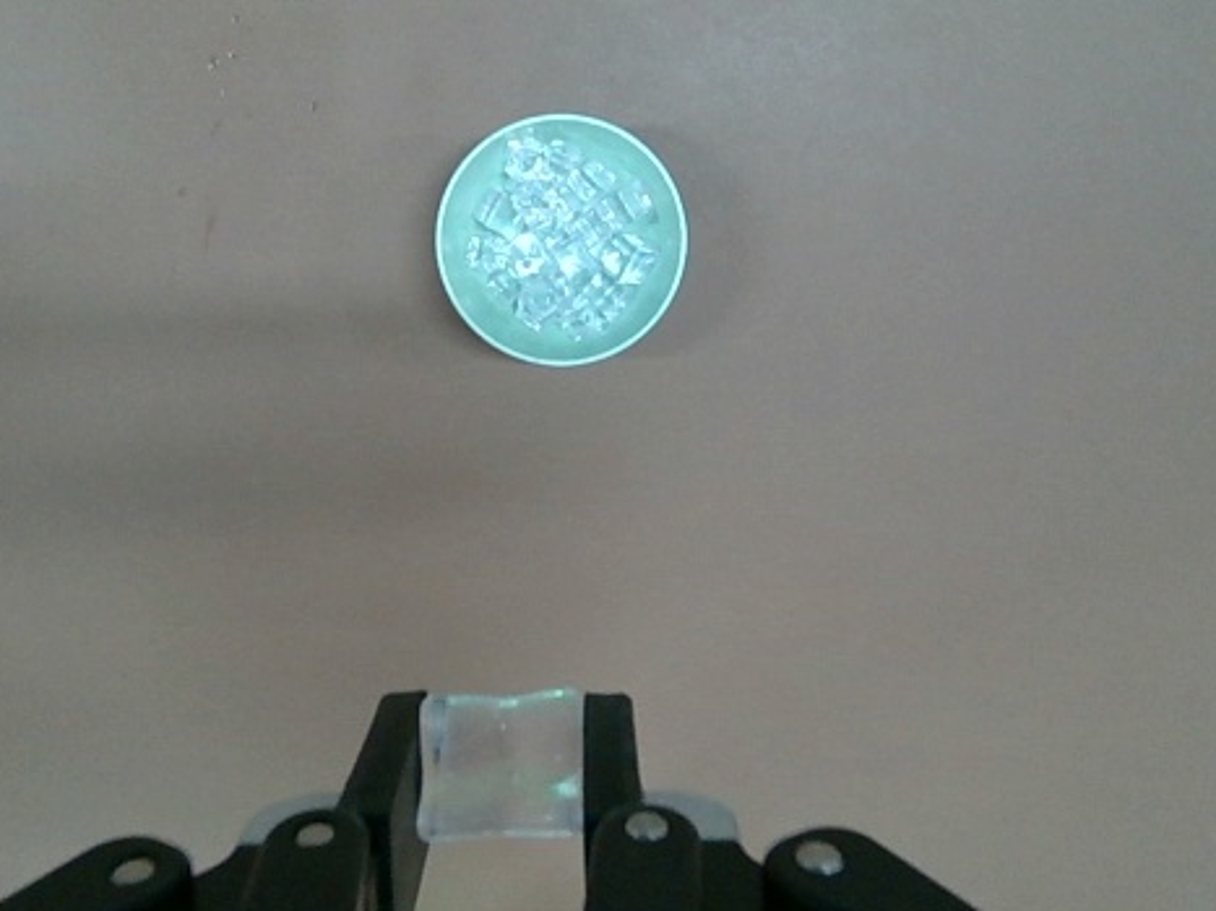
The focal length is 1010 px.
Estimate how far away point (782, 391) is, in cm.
60.7
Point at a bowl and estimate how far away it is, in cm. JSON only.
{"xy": [462, 305], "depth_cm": 55.0}
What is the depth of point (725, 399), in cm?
60.8
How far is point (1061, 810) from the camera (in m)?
0.67
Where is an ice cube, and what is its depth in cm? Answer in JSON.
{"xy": [501, 766], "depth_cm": 14.7}
